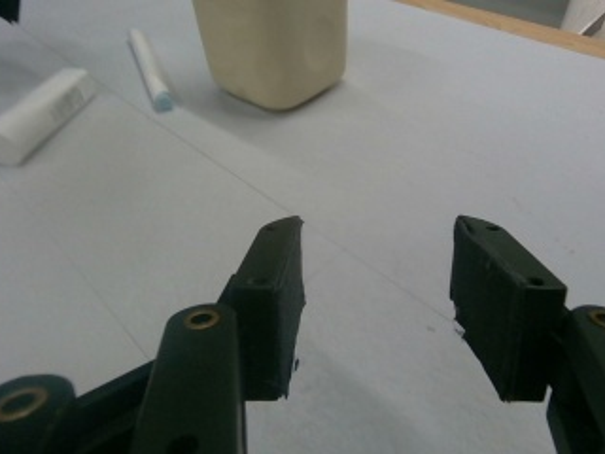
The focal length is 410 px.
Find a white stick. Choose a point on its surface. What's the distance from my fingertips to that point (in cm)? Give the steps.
Where the fingertips would meet: at (373, 250), depth ≈ 11.2 cm
White stick: at (10, 137), depth ≈ 23.3 cm
Ahead = object depth - fingertip depth = 23.3 - 11.2 = 12.1 cm
Right of the fingertips ≈ -19.8 cm
Down from the fingertips ≈ -5.8 cm
Total distance = sqrt(ahead^2 + right^2 + down^2) = sqrt(12.1^2 + (-19.8)^2 + (-5.8)^2) = 23.9 cm
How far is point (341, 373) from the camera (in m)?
0.155
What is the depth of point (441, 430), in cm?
14.0
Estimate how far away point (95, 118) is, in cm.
28.0
